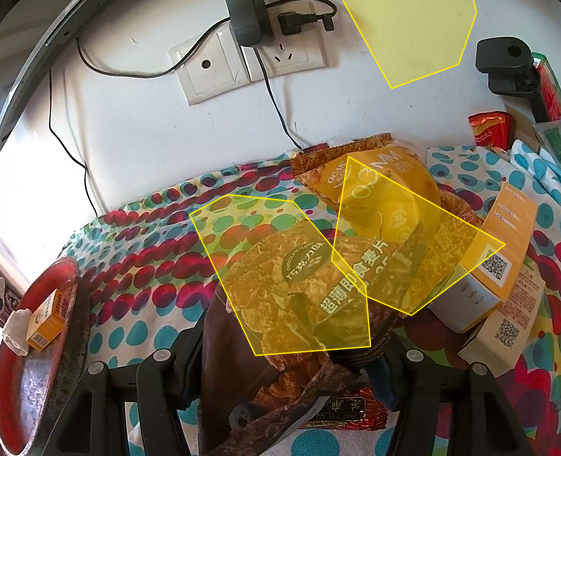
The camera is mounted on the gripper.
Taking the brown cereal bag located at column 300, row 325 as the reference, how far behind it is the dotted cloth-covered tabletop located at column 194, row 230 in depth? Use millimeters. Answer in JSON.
{"result_mm": 191}

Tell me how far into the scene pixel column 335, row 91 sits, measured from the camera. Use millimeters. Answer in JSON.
{"result_mm": 242}

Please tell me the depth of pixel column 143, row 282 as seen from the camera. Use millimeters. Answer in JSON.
{"result_mm": 213}

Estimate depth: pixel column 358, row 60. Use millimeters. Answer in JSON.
{"result_mm": 214}

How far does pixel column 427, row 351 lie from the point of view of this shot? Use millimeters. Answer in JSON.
{"result_mm": 102}

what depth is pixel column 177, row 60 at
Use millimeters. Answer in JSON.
{"result_mm": 218}

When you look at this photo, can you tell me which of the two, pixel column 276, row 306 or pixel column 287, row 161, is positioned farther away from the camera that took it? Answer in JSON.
{"result": "pixel column 287, row 161"}

